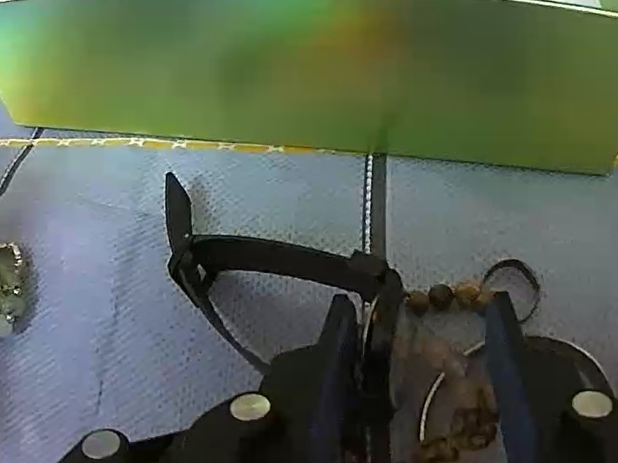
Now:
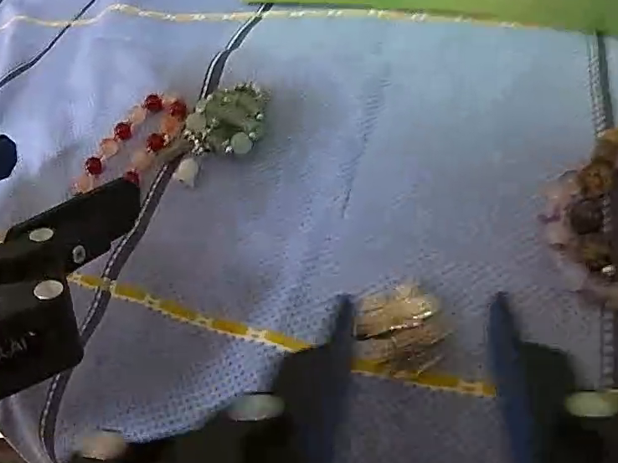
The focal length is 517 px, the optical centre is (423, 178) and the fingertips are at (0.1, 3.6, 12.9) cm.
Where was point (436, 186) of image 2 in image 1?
[190, 377]
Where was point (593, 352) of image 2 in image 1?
out of view
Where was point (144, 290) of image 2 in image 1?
out of view
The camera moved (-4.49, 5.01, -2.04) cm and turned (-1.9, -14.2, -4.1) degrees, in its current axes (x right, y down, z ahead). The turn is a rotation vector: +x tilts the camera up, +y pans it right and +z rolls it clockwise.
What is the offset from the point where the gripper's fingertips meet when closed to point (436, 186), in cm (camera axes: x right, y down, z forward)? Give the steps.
In image 1: (190, 377)
Lens distortion: too large to triangulate
Depth: about 17.2 cm
Right of the camera = (x - centre x) * depth / focal length = (436 - 423) * 17.2 / 517 = 0.4 cm
Down from the camera = (y - centre y) * depth / focal length = (186 - 178) * 17.2 / 517 = 0.3 cm
From the fingertips = (right, down, depth) - fingertips = (0.4, 0.3, 17.2) - (0.1, 3.6, 12.9) = (0.3, -3.3, 4.3) cm
Would closing now pinch that exact spot? no
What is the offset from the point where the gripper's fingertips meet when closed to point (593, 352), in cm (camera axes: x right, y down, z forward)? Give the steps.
In image 1: out of view, so can't triangulate
Depth: about 13.2 cm
Right of the camera: about 4.7 cm
Down from the camera: about 4.8 cm
From the fingertips = (right, down, depth) - fingertips = (4.7, 4.8, 13.2) - (0.1, 3.6, 12.9) = (4.6, 1.2, 0.3) cm
Would closing now pinch that exact spot? maybe
